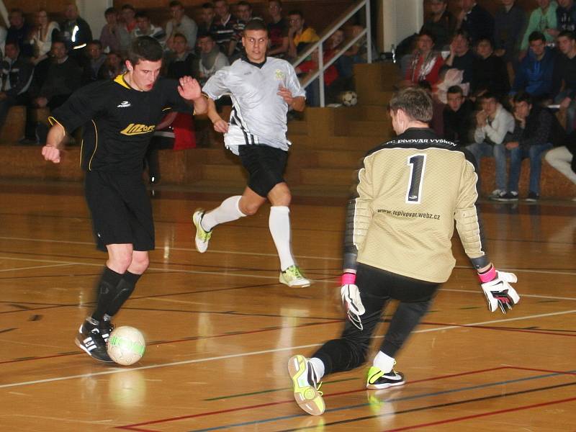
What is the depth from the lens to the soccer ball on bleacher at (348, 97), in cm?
1959.4
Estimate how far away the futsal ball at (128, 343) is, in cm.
636.7
